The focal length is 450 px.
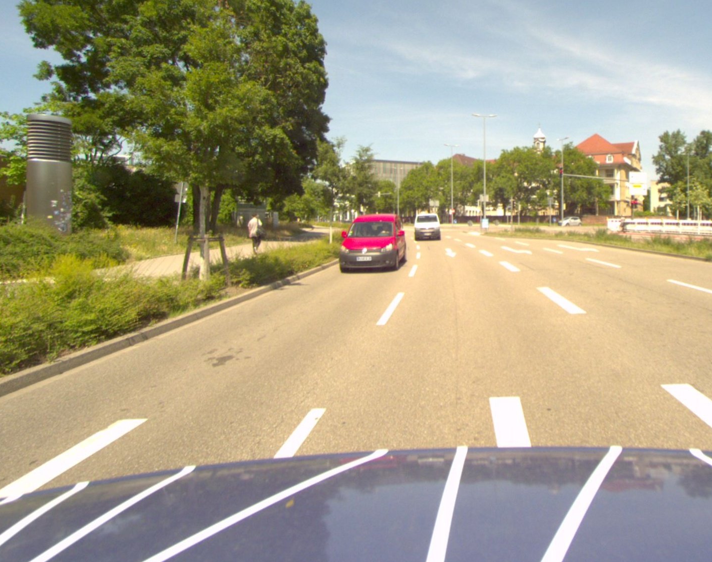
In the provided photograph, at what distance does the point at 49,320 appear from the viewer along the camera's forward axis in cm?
679

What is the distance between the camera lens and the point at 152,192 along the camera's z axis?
127 feet

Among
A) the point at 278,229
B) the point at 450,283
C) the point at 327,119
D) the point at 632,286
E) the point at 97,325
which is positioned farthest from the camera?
the point at 278,229

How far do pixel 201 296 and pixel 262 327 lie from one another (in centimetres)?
181

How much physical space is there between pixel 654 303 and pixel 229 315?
772cm

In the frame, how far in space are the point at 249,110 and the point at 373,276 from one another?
6.12 m

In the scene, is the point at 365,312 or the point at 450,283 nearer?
the point at 365,312

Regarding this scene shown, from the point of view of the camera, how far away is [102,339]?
265 inches

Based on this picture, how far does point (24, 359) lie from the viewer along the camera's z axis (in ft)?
19.2

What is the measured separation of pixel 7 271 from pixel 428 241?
2259 centimetres

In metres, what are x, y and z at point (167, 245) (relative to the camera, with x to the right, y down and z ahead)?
(-7.29, -1.60, 20.83)

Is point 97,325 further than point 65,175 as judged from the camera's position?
No

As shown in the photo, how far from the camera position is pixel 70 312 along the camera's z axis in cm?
690

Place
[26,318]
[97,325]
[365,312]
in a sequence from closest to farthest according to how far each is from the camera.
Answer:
[26,318], [97,325], [365,312]

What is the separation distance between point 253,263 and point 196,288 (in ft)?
12.3

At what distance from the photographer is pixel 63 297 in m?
6.73

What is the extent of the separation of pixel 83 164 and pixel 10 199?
14.2 m

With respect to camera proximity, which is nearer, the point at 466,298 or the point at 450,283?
the point at 466,298

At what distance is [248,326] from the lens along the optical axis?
8102 mm

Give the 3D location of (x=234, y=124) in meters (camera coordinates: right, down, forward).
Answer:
(-2.13, -2.93, 8.91)

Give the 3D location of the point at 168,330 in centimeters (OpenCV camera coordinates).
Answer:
(-259, 67, 768)

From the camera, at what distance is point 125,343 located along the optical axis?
7.17m

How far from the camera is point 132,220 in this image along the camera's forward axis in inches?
1528
